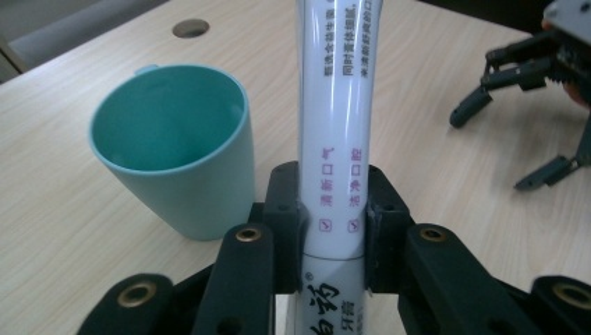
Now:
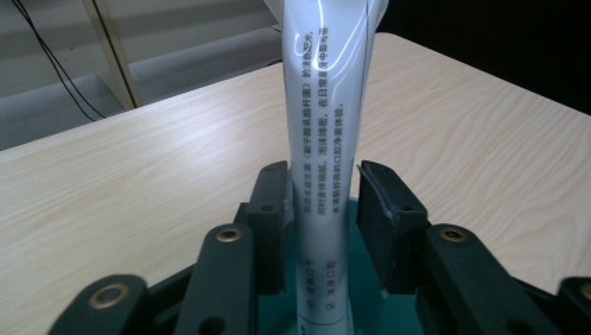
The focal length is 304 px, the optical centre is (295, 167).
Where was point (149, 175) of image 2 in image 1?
[58, 124]
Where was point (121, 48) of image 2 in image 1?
out of view
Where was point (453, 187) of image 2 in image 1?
hidden
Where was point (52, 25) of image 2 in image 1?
out of view
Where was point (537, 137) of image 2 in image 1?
[383, 26]
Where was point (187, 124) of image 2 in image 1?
[82, 77]
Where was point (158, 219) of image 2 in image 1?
[76, 155]
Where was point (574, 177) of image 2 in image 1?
[406, 52]
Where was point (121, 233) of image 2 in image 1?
[47, 172]
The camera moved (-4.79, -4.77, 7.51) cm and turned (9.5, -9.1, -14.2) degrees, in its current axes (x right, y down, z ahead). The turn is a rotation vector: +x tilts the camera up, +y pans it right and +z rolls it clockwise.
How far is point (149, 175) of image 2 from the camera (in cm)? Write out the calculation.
In image 1: (58, 124)
Lens distortion: small
Without the rotation = (58, 124) rotated by (-9.5, 9.1, 14.2) degrees = (141, 131)
Shift in y = 131 - 175 = -44 px
Pixels from centre = 131 - 167 = -36 px
Depth = (focal length × move down - pixels from centre × move ahead) / shift = (304 × (-4.77) - (-36) × 7.51) / (-44) = (-1450.08 - (-270.36)) / (-44) = -1179.72 / (-44) = 26.8 cm
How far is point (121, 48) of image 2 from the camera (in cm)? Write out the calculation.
In image 1: out of view, so can't triangulate
Depth by eye ≈ 124.2 cm
